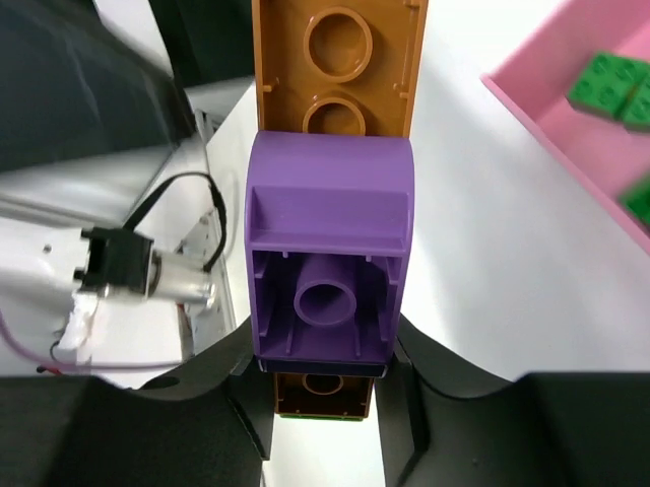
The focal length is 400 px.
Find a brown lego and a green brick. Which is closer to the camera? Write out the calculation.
Brown lego: pixel (337, 66), depth ≈ 8.9 cm
Green brick: pixel (607, 81), depth ≈ 24.1 cm
Depths: 8.9 < 24.1
Closer to the camera: brown lego
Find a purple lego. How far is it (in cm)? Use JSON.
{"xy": [330, 197], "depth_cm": 8.1}
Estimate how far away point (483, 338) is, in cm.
28.3
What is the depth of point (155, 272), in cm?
49.4
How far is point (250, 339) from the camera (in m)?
0.101
